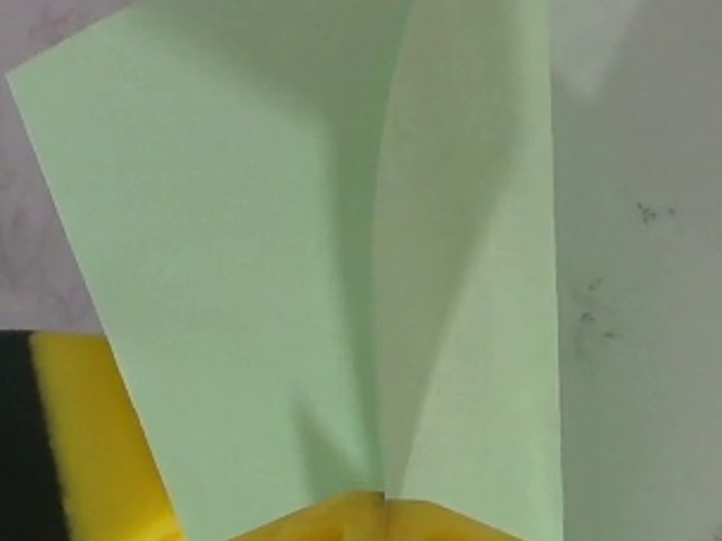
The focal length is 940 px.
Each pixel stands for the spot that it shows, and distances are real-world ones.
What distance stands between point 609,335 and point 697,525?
29 mm

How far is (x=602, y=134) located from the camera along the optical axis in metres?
0.143

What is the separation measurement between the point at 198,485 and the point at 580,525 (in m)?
0.057

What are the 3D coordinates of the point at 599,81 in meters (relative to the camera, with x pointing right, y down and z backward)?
(0.037, -0.030, -0.144)

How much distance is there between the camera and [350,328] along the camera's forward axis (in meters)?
0.128

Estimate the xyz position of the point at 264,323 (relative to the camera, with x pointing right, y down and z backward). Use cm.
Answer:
(-1.3, 0.7, -13.1)

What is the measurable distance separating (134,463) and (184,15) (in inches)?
2.49

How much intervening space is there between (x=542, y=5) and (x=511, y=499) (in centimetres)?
7.1

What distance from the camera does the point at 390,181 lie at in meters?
0.127

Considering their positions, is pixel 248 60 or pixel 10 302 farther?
pixel 10 302

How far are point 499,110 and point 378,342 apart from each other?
0.119 ft

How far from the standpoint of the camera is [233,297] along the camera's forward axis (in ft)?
0.433

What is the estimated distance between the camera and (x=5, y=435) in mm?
134

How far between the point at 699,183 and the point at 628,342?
0.026m

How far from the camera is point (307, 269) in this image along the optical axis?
0.129 m

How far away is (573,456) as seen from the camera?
14.6 centimetres

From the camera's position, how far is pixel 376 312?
128 mm

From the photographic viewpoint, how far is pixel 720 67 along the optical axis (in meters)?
0.125

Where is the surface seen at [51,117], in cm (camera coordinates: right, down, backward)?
(-4.5, -2.2, -13.6)

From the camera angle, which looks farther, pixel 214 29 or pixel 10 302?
pixel 10 302
